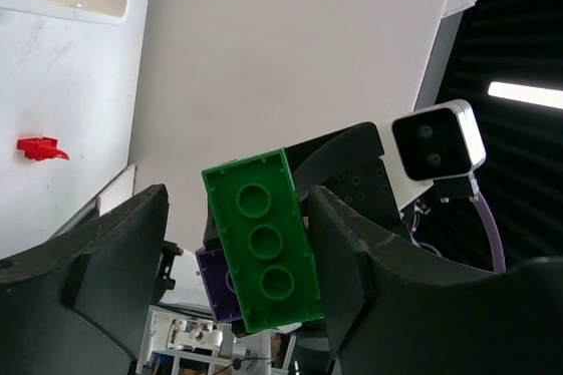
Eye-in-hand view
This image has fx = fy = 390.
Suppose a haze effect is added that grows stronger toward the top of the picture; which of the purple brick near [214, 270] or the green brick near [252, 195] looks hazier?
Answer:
the green brick
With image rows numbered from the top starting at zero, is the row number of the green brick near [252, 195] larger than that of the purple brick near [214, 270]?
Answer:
no
